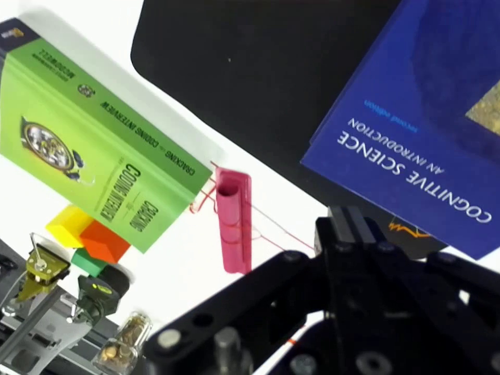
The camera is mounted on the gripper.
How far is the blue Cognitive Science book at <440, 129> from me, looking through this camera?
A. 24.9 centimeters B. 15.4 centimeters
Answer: A
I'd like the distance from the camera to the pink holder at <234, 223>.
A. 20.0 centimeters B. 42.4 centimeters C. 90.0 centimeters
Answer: B
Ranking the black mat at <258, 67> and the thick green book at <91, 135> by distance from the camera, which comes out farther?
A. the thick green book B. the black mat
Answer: A
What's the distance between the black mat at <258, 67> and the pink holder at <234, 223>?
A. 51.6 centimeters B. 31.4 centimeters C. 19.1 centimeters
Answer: C
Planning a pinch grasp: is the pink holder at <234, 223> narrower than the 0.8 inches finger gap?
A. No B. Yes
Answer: A
